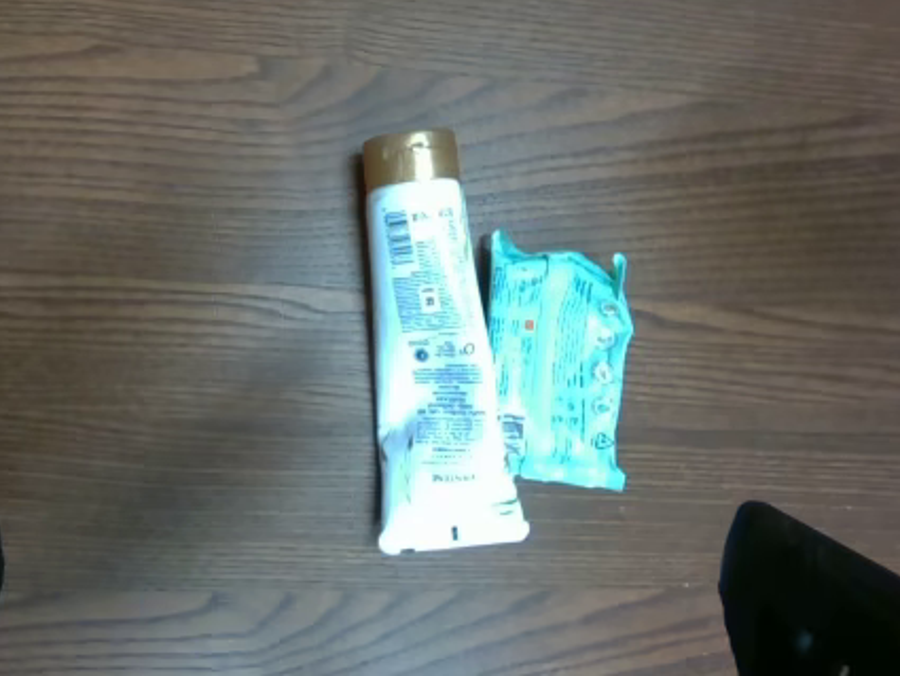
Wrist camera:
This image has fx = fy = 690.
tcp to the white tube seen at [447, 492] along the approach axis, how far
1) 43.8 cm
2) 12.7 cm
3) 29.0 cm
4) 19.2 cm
4)
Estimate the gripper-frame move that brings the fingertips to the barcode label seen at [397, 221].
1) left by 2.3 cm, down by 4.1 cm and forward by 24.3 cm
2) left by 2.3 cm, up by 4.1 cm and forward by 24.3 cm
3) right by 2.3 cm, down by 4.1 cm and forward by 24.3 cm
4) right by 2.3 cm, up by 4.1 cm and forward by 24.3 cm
3)
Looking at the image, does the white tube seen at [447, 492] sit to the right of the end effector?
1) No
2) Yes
2)
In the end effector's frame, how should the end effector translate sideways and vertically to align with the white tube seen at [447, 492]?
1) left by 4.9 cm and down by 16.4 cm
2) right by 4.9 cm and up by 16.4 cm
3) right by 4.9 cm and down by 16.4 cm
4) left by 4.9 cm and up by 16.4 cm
3)
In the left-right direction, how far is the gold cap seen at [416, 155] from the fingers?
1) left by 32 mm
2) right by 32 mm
2)
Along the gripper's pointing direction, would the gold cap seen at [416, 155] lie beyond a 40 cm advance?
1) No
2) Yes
1)
